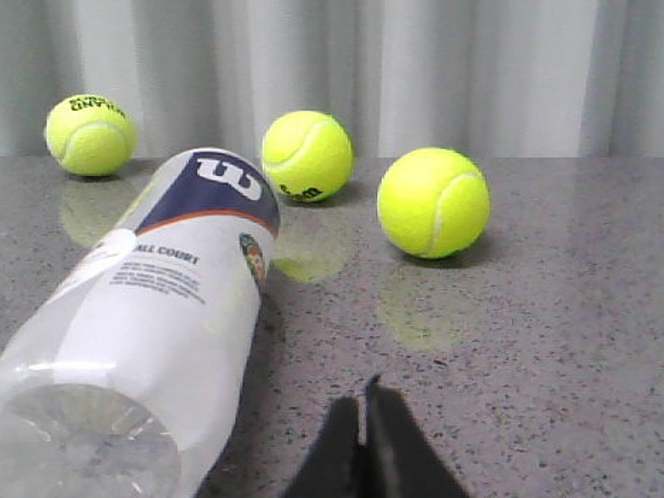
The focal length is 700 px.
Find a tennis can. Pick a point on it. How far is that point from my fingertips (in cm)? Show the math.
Where the fingertips would meet: pixel (372, 446), depth ≈ 11.7 cm
Tennis can: pixel (139, 341), depth ≈ 20.3 cm
Forward = object depth − fingertip depth = 20.3 − 11.7 = 8.6 cm
Right of the fingertips ≈ -6.5 cm
Down from the fingertips ≈ -0.7 cm
Total distance = √(forward² + right² + down²) = √(8.6² + (-6.5)² + (-0.7)²) = 10.8 cm
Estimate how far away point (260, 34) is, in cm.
60.9
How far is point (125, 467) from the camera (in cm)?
20.5
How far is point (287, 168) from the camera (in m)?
0.498
